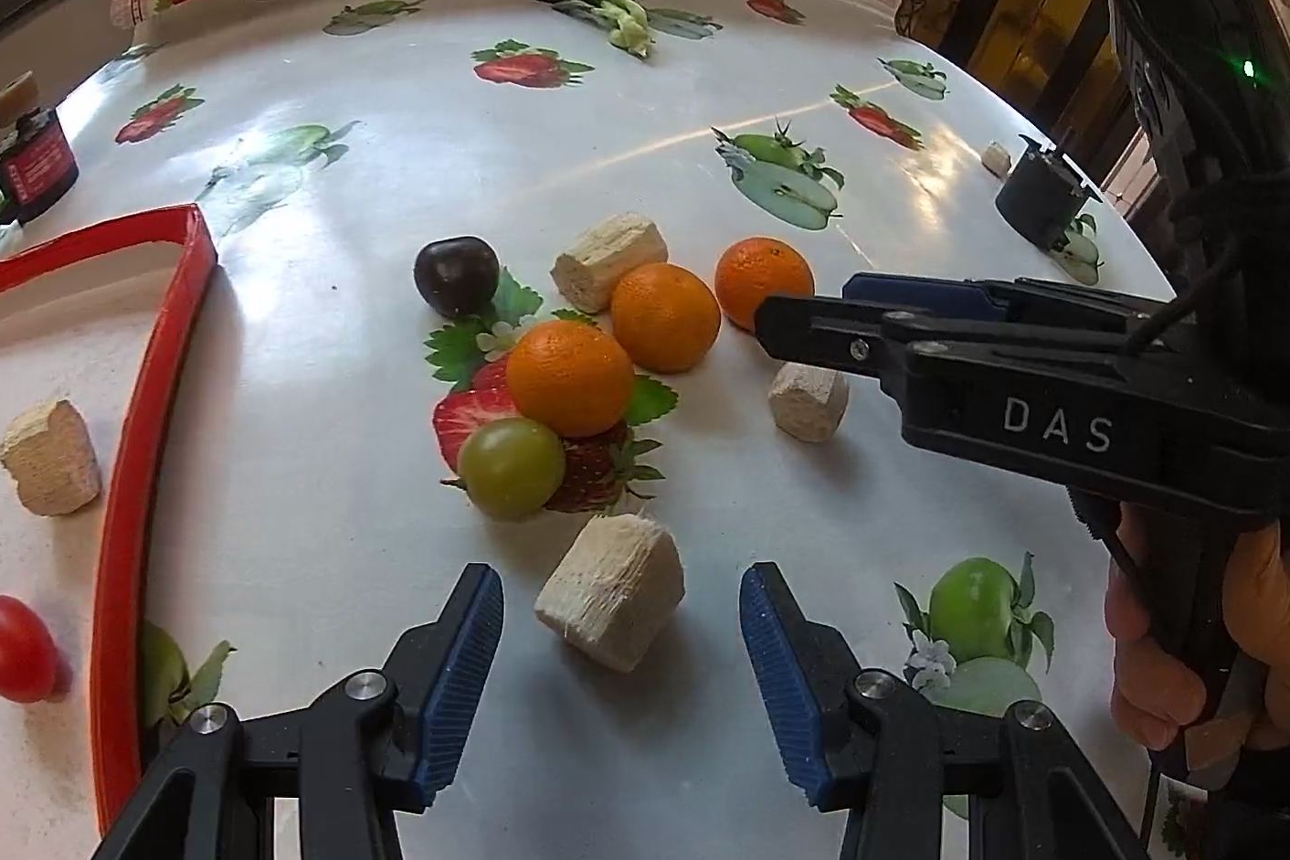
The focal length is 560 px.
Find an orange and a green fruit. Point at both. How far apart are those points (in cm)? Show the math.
Orange: at (568, 377), depth ≈ 14.7 cm
Green fruit: at (512, 463), depth ≈ 13.8 cm
Difference in the image plane ≈ 2.6 cm
Depth difference = 14.7 − 13.8 = 0.9 cm
Straight-line distance = √(difference in the image plane² + depth difference²) = √(2.6² + 0.9²) = 2.8 cm
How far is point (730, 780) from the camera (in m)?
0.12
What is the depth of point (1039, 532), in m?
0.18
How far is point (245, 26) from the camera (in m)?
0.34
